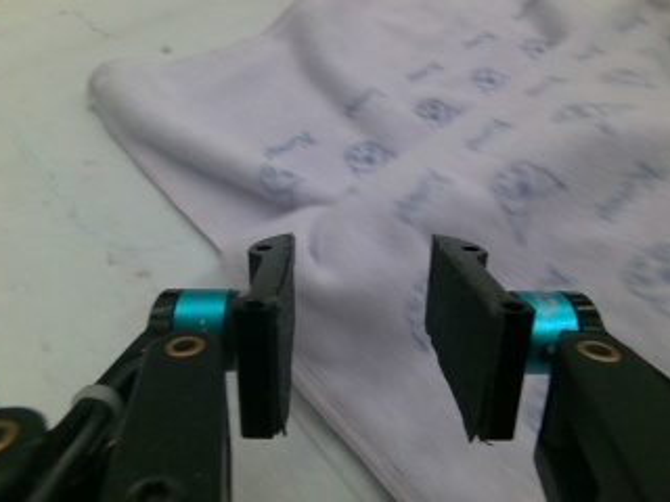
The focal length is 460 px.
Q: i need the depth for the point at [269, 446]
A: 5.8 inches
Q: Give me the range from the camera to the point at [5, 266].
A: 6.6 inches
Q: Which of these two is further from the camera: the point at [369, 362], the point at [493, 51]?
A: The point at [493, 51]
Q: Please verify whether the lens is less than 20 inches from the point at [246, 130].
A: Yes
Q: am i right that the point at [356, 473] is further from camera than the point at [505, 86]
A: No
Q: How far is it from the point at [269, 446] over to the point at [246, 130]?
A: 5.7 inches
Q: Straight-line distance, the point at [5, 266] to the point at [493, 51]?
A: 11.2 inches
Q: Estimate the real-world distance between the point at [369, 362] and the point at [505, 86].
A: 7.3 inches
